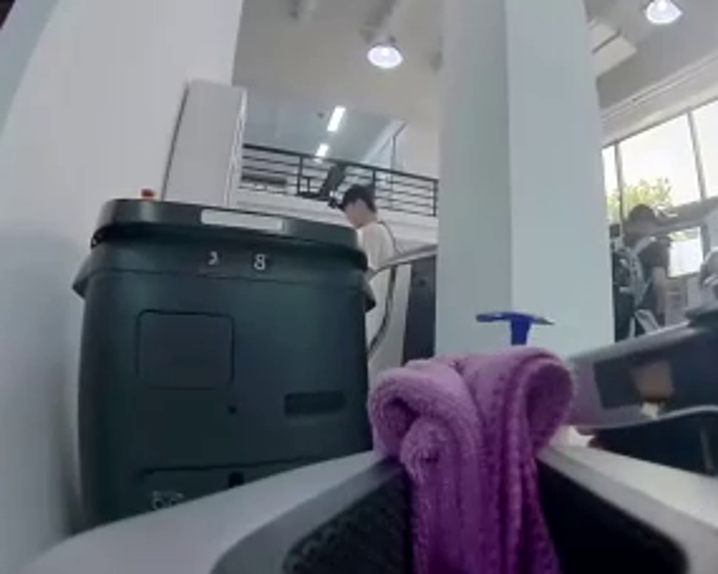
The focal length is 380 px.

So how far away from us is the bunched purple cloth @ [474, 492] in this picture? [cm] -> Approximately 8.6 centimetres
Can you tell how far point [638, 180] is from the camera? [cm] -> Approximately 480.1 centimetres
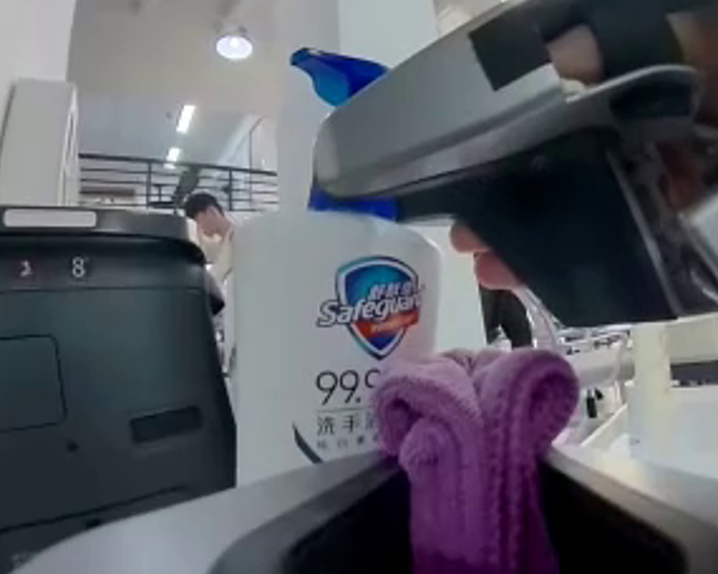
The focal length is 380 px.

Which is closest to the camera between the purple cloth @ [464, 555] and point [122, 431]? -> The purple cloth @ [464, 555]
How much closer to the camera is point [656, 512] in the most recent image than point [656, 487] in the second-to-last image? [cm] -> 2.1 centimetres
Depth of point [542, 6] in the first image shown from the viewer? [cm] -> Approximately 52.0 centimetres
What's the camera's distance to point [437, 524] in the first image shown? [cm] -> Approximately 9.0 centimetres
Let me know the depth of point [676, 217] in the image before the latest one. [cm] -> Approximately 425.1 centimetres
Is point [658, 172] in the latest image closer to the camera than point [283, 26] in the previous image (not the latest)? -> Yes
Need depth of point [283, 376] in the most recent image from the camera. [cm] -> Approximately 11.7 centimetres
